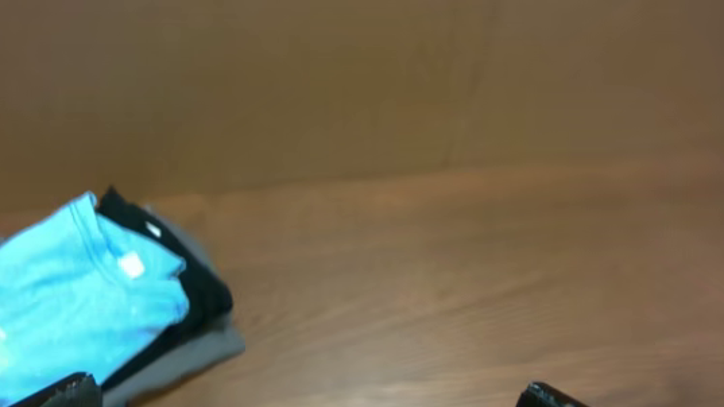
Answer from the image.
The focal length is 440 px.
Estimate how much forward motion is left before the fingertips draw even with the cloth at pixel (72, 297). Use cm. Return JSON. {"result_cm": 31.2}
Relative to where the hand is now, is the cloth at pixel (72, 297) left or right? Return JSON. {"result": "left"}
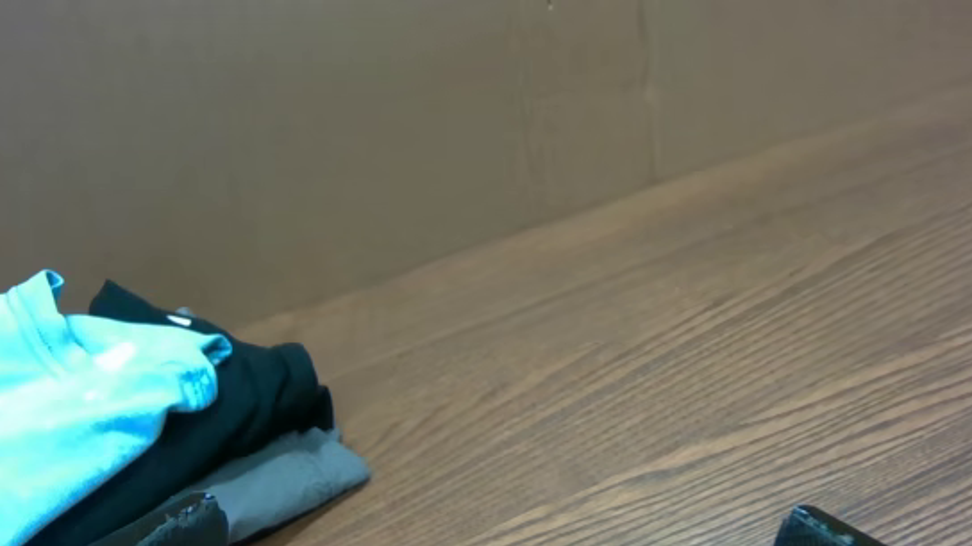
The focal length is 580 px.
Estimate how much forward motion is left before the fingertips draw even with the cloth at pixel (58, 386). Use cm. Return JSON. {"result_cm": 18.9}
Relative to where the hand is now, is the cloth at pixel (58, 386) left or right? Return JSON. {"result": "left"}
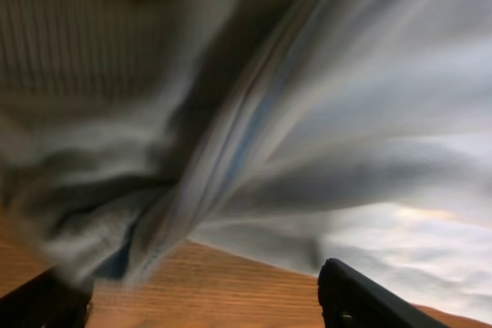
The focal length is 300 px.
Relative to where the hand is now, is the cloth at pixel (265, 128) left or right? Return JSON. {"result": "right"}
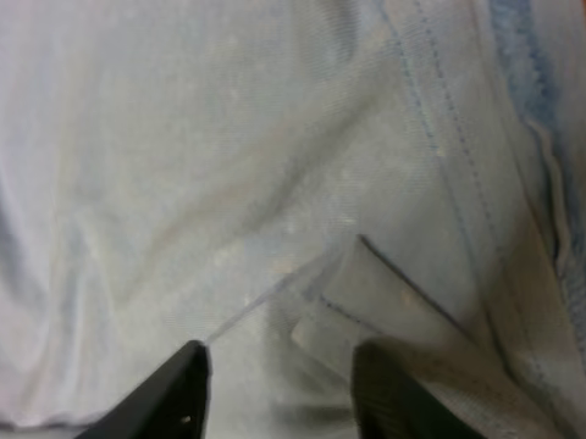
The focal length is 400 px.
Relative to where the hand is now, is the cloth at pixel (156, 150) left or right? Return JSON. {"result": "left"}
